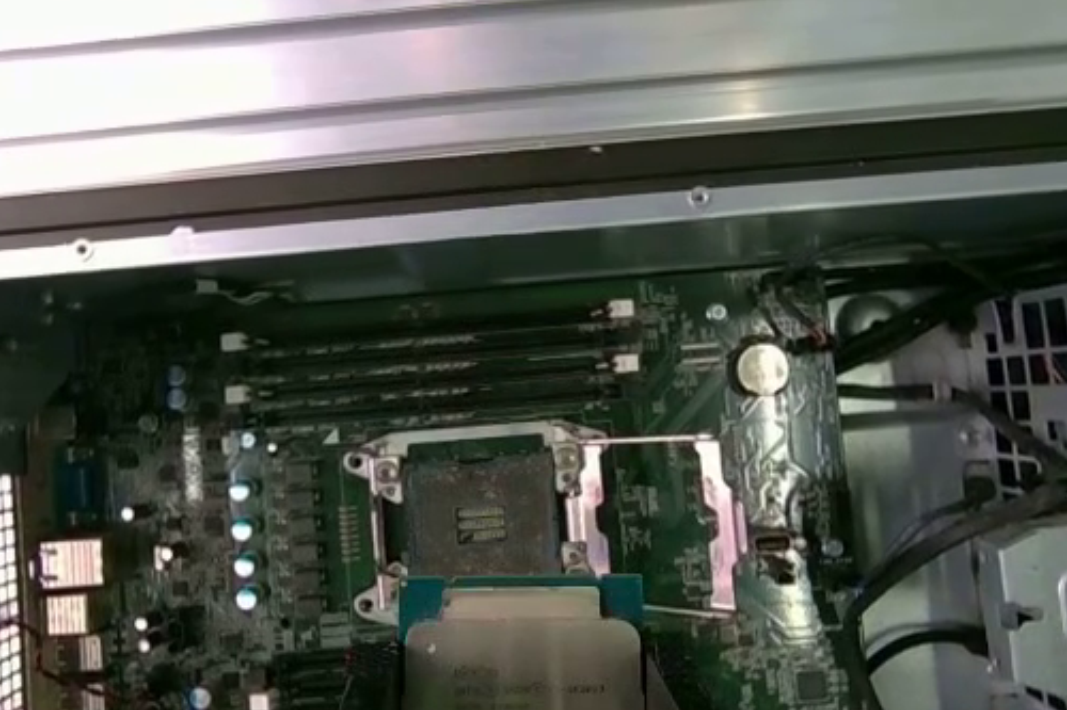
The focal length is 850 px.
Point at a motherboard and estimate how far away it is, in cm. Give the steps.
Location: (274, 459)
Endpoints: (53, 527), (849, 517)
Span in pixels = sqrt((849 - 53)^2 + (527 - 517)^2) = 796 px
Actual span: about 30.2 cm
Distance = focal length * actual span / span in pixels = 850 * 30.2 / 796 = 32.2 cm
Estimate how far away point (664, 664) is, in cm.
14.2
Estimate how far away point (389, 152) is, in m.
0.35
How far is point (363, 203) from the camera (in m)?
0.19
